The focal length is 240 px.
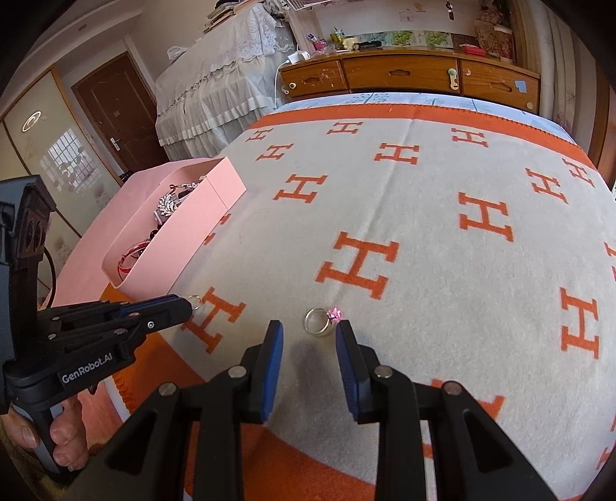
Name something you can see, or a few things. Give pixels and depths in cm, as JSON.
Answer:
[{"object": "pink stone", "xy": [335, 314], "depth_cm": 13.5}]

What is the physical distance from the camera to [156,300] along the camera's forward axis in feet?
0.49

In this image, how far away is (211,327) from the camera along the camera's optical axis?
0.526 feet

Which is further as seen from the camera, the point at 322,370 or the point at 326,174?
the point at 326,174

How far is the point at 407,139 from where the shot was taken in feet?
0.77

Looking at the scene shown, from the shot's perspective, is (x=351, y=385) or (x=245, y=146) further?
(x=245, y=146)

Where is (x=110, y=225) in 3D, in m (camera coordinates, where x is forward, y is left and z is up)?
(0.902, 1.043, 0.212)

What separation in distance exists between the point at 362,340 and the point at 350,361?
0.04 m

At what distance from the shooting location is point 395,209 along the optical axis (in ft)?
0.57

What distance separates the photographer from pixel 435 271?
0.435 feet

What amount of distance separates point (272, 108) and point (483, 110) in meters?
1.15

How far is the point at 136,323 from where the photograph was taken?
112 millimetres

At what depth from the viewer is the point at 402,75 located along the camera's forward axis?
65.5 centimetres

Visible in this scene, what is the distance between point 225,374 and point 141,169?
3367 mm

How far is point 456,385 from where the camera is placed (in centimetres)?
6.3

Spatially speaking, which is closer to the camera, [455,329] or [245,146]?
[455,329]

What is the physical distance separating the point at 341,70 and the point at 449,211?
39.77 inches

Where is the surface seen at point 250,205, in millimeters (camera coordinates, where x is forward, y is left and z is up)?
(238, 62, 63)
